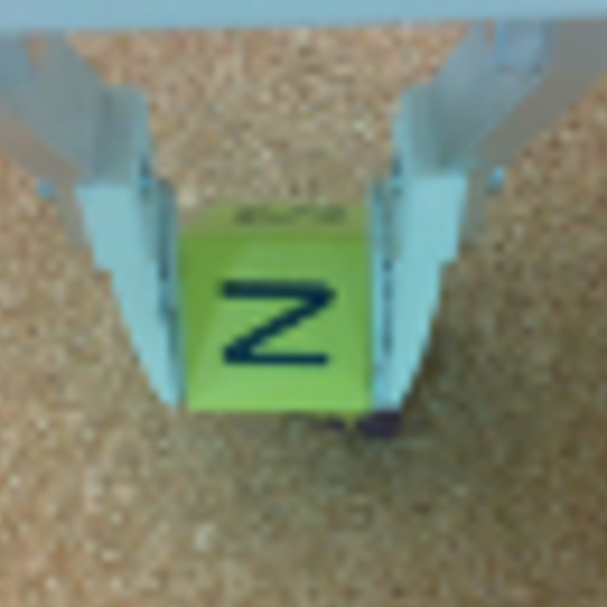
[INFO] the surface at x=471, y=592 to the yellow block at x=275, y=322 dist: 10cm.
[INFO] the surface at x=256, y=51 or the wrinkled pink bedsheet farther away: Can't see any wrinkled pink bedsheet.
